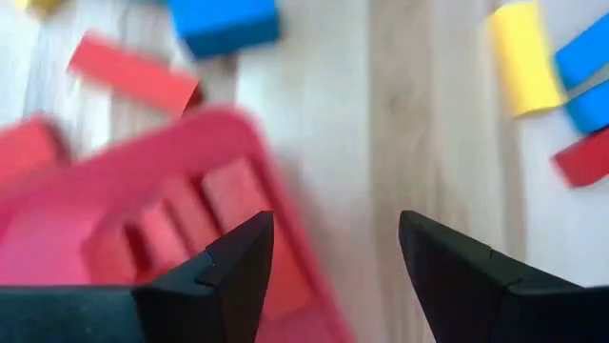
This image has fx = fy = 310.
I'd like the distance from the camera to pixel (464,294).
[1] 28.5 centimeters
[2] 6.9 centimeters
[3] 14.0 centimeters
[2] 6.9 centimeters
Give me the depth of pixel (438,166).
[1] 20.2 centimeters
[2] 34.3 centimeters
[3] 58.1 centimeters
[1] 20.2 centimeters
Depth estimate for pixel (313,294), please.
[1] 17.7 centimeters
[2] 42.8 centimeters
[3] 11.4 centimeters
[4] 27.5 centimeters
[1] 17.7 centimeters
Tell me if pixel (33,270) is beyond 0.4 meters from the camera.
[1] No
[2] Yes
[1] No
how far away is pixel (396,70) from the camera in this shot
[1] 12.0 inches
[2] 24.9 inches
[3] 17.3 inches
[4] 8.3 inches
[4] 8.3 inches
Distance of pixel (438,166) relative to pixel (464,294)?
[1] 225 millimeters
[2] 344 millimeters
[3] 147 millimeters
[3] 147 millimeters
